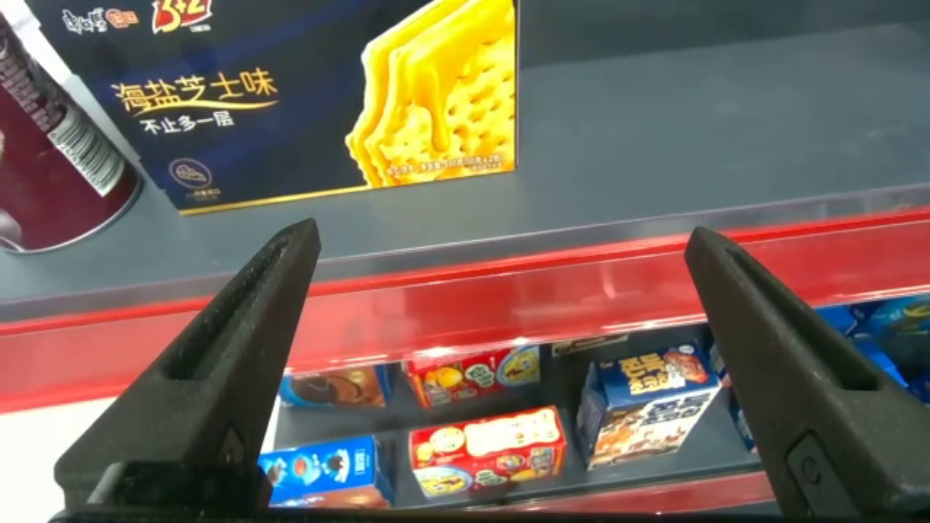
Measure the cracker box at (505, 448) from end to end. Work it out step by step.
True size ≈ 14.3 cm
Opposite edges: (413, 465), (563, 438)
Size in the image = √((563 − 413)² + (465 − 438)²) = 152 px
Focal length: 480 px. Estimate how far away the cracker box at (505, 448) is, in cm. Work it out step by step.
Depth = focal length × true size ÷ size in the image = 480 × 14.3 ÷ 152 = 45.2 cm
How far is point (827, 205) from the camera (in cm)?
20.5
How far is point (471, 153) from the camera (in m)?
0.209
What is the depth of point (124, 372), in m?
0.212
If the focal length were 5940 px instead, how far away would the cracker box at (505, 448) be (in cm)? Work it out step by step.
Depth = focal length × true size ÷ size in the image = 5940 × 14.3 ÷ 152 = 558.8 cm
